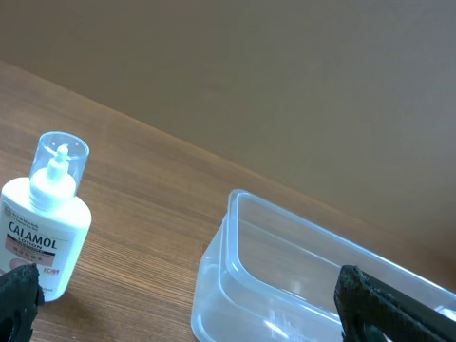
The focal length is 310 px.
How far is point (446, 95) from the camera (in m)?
0.562
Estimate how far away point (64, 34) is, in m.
0.533
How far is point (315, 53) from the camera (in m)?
0.534
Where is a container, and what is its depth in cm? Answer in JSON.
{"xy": [275, 257], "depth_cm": 36.6}
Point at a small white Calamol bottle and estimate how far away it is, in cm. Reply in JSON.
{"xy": [44, 217], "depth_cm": 19.4}
